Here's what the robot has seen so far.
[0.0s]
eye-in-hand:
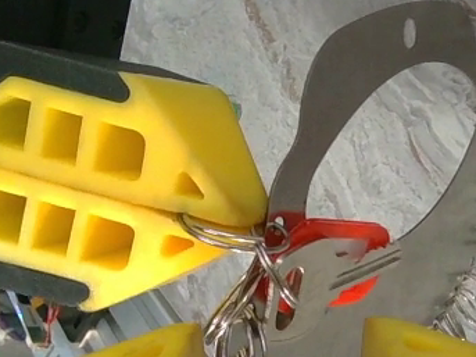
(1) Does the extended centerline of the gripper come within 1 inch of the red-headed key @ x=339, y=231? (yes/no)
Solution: yes
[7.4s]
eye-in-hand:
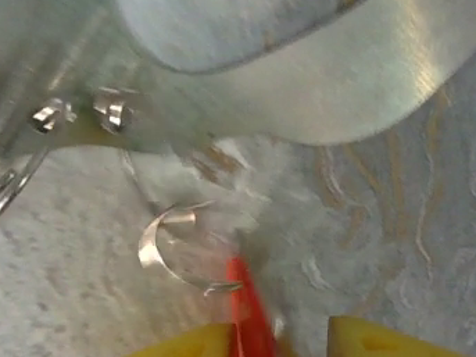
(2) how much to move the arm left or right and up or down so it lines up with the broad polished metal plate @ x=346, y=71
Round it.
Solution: right 0 inches, up 2 inches
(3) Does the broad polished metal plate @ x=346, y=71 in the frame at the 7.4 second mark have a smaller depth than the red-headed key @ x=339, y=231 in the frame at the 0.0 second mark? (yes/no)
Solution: yes
